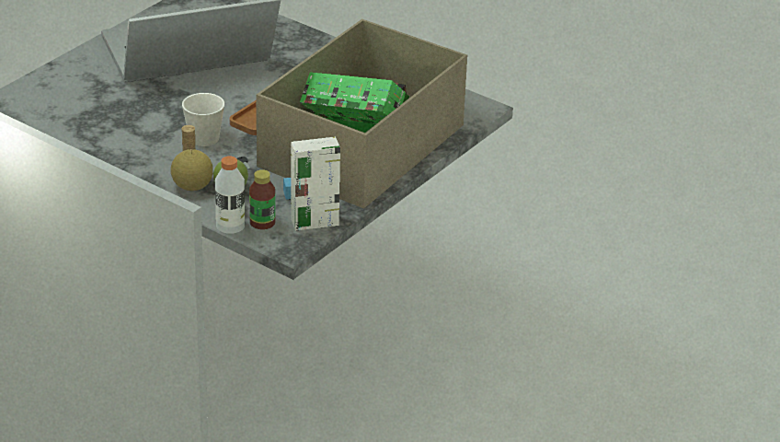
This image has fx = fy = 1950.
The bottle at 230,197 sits 3.70 metres from the camera.
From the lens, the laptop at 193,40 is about 4.15 metres away.
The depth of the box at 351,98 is 3.91 metres.
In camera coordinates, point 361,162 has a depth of 3.78 metres.
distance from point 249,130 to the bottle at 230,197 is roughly 0.37 metres
